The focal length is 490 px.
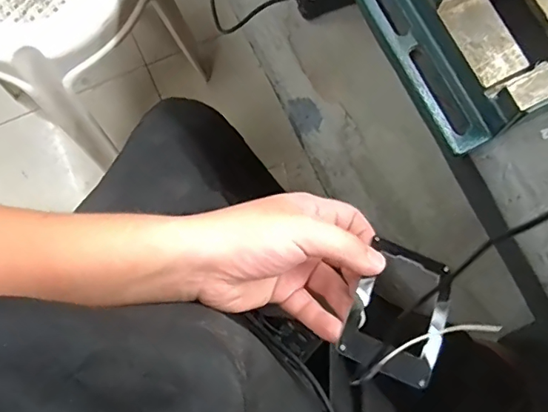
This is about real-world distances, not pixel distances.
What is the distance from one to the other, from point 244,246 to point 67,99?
0.611 meters

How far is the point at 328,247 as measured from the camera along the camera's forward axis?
340mm

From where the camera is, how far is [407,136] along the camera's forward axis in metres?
1.112

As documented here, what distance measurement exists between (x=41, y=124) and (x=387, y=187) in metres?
0.833

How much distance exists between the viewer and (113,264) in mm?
323

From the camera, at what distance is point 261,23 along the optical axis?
45.88 inches

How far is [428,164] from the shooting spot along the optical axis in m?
1.091

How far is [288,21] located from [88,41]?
57.2 cm

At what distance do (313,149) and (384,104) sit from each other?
192mm

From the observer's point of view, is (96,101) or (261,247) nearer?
(261,247)

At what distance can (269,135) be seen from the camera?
1.156 meters

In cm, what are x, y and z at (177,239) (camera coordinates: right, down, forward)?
(-6.5, 2.3, 33.2)

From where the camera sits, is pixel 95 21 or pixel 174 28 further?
pixel 174 28

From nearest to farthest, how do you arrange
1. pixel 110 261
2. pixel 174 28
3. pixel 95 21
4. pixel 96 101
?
pixel 110 261, pixel 95 21, pixel 174 28, pixel 96 101

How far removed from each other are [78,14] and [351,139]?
638 millimetres

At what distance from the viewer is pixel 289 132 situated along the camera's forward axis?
1.145m

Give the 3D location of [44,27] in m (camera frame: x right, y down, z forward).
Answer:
(-0.336, -0.261, 0.721)

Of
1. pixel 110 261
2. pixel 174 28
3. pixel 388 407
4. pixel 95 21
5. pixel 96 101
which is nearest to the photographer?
pixel 110 261

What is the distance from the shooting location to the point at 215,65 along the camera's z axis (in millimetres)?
1179

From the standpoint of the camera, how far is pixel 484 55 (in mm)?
340

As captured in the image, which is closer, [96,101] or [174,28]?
[174,28]

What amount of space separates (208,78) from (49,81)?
0.478 meters

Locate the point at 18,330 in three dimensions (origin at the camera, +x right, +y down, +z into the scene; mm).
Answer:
(-121, 59, 234)
